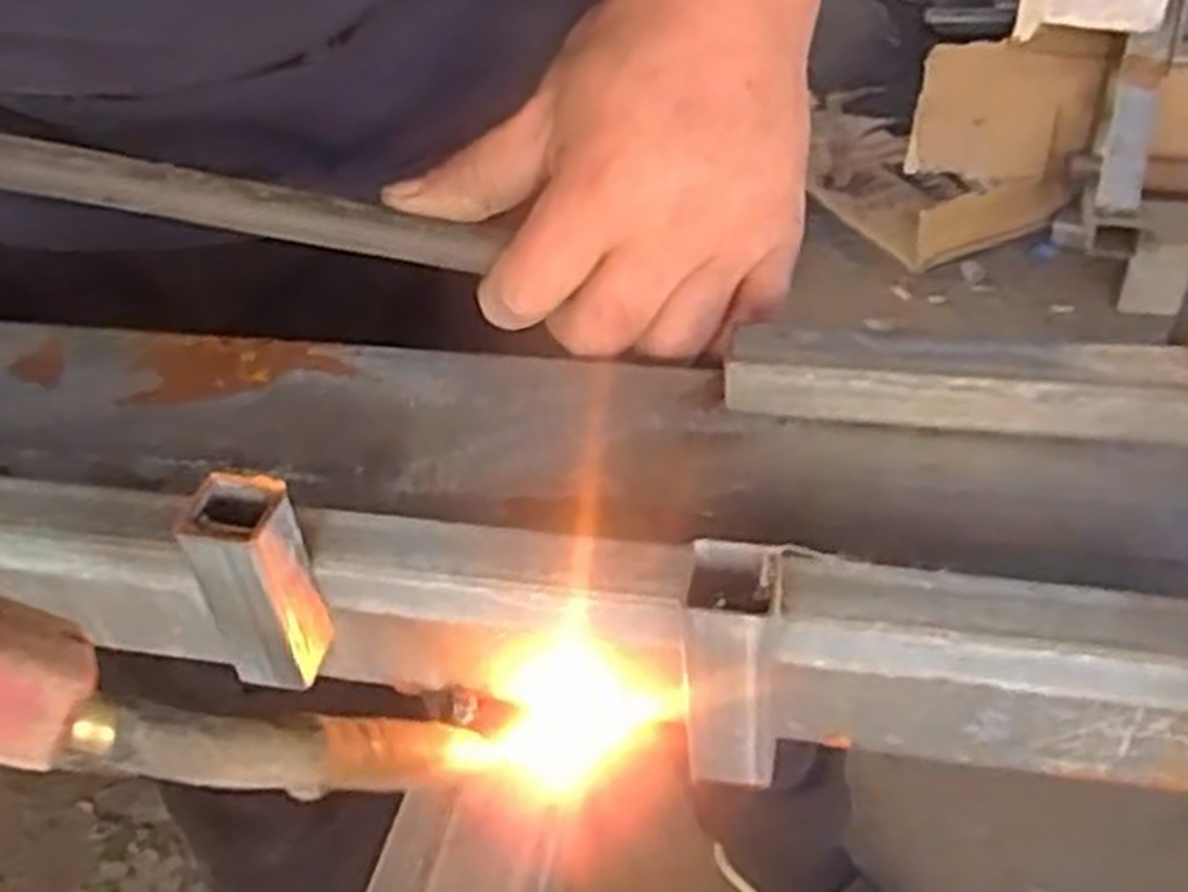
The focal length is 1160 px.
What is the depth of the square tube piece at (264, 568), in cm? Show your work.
Edge pixels: (216, 472), (293, 689)
Real size ≈ 5.9 cm
Size in pixels = √((293 - 216)² + (689 - 472)²) = 230 px
Distance from the camera = focal length · real size / size in pixels = 1160 · 5.9 / 230 = 29.8 cm
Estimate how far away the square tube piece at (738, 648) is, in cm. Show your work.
Edge pixels: (733, 542), (726, 782)
Real size ≈ 5.7 cm
Size in pixels = √((733 - 726)² + (782 - 542)²) = 240 px
Distance from the camera = focal length · real size / size in pixels = 1160 · 5.7 / 240 = 27.6 cm
